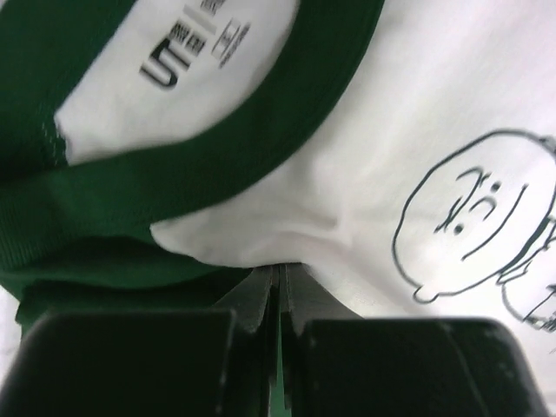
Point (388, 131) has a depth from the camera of 12 cm.
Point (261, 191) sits 12 cm from the camera.
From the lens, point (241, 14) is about 11 cm away.
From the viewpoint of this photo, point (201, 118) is 11 cm away.
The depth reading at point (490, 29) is 11 cm.
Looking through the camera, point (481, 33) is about 11 cm away.
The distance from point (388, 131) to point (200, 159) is 7 cm.
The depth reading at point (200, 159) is 12 cm.
